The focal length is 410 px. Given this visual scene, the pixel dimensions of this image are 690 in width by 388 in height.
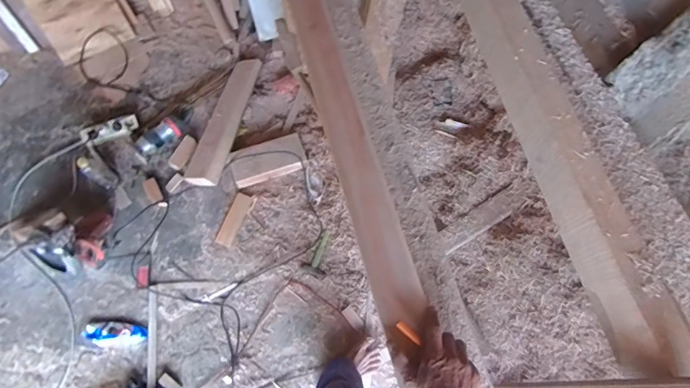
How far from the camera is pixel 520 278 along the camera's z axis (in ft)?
3.801

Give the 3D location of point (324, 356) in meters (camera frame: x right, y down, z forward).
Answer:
(-0.066, 0.523, 1.336)

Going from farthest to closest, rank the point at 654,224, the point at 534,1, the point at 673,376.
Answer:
the point at 534,1, the point at 654,224, the point at 673,376

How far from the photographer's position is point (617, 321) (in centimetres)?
75.3

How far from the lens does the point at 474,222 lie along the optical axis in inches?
48.71

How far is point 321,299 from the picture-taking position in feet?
4.497

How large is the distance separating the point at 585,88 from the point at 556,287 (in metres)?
0.520

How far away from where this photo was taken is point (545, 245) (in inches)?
44.57

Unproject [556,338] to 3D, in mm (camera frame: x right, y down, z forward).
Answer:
(578, 396, 1133)

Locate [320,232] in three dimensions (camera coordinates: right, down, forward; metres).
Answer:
(-0.085, 0.132, 1.428)

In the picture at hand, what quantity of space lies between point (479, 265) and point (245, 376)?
79.4 centimetres

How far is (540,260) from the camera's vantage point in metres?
1.134

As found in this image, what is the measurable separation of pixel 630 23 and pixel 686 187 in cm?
37.5

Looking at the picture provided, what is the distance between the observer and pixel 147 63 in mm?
1692

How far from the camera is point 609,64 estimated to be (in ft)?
3.237

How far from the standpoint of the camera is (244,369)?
4.264 feet

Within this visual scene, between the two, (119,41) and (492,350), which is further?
(119,41)

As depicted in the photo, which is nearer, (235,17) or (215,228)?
(215,228)

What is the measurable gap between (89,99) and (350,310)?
50.14 inches

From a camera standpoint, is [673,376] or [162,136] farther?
[162,136]

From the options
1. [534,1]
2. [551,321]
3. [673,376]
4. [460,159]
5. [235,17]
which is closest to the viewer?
[673,376]

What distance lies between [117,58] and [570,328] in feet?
6.068

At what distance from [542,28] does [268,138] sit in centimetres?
97.2
